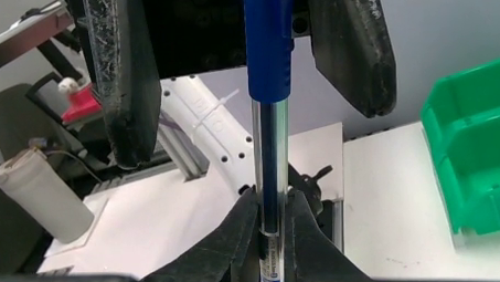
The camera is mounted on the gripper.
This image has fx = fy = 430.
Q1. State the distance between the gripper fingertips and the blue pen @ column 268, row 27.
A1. approx. 7.2 cm

